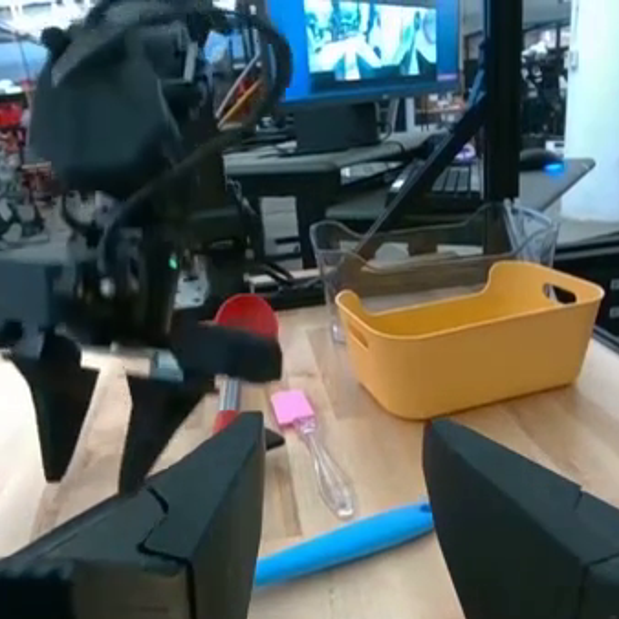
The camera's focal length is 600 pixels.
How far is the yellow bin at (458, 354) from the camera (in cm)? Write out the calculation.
True size ≈ 20.2 cm
Edges: (352, 360), (595, 316)
Apparent size = √((595 - 352)² + (360 - 316)²) = 247 px
Depth = focal length · true size / apparent size = 600 · 20.2 / 247 = 49.1 cm
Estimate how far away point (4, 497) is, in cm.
44.9
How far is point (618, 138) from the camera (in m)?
3.44
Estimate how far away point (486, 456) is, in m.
0.09
